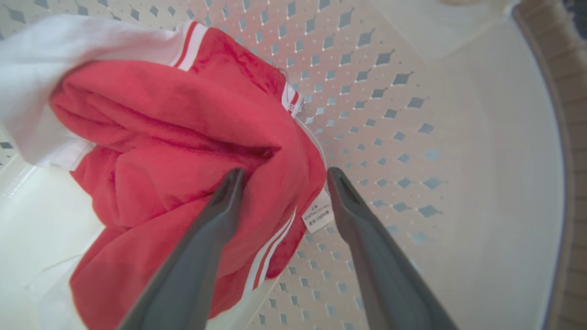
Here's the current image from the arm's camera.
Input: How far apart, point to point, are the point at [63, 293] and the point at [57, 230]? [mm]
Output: 41
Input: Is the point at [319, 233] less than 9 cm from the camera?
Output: no
